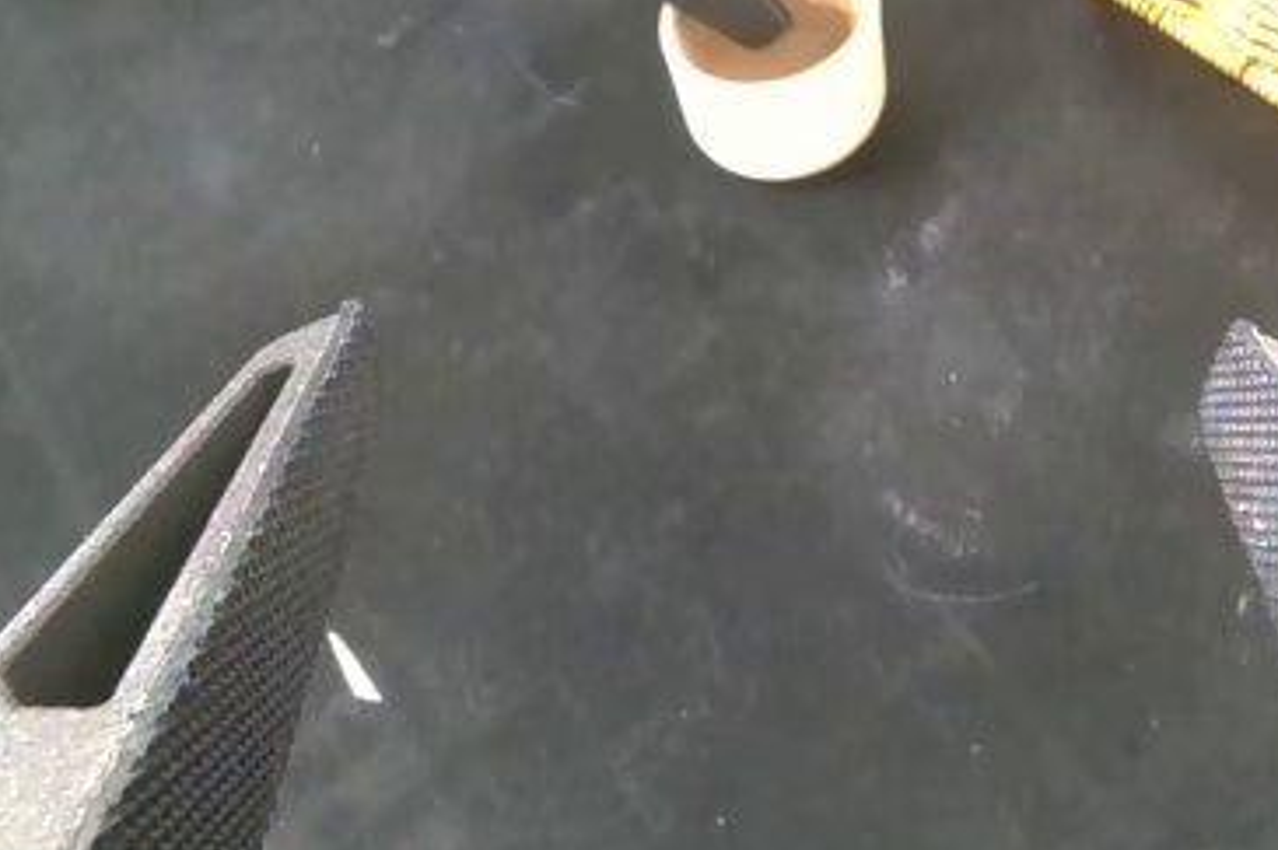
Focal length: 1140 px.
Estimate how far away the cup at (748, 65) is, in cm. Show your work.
Physical size ≈ 5.3 cm
Edges: (676, 90), (879, 22)
Apparent size = √((879 - 676)² + (90 - 22)²) = 214 px
Distance from the camera = focal length · physical size / apparent size = 1140 · 5.3 / 214 = 28.2 cm
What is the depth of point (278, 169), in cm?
34.5
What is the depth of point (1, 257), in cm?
35.2
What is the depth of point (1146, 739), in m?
0.234
